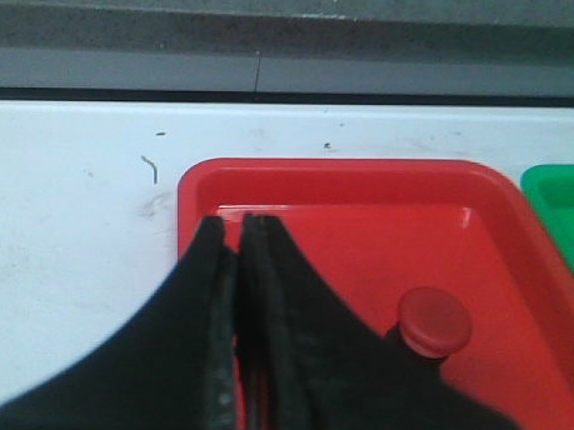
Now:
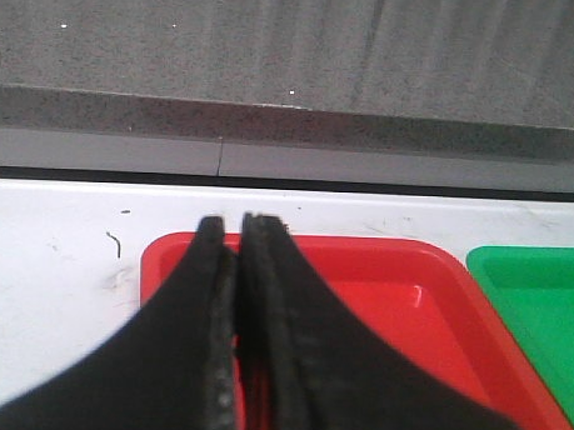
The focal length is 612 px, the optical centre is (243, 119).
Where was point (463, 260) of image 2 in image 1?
[517, 180]
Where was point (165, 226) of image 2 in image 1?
[201, 150]
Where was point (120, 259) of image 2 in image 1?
[157, 185]
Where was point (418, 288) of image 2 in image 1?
[466, 209]
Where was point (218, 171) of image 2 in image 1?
[256, 87]
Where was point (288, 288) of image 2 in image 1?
on the gripper
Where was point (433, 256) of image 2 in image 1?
[484, 178]
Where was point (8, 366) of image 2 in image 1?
[49, 299]
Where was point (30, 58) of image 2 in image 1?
out of view
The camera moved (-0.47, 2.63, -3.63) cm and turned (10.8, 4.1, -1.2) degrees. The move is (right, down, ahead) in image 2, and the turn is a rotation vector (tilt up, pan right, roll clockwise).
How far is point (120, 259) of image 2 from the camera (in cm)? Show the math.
Same point in image 1: (157, 185)
Lens distortion: small
With the camera's turn undone = (157, 185) rotated by (-10.8, -4.1, 1.2) degrees = (105, 305)
Disparity in y = 305 - 259 = 46 px
Pixels from centre = 305 - 119 = 186 px
Depth = (focal length * move down - pixels from centre * move ahead) / disparity = (612 * 2.63 - 186 * (-3.63)) / 46 = (1609.56 - (-675.18)) / 46 = 2284.74 / 46 = 49.7 cm
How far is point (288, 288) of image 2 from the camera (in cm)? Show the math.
Same point in image 1: it moves with the camera, so can't triangulate
Estimated depth ≈ 9.1 cm
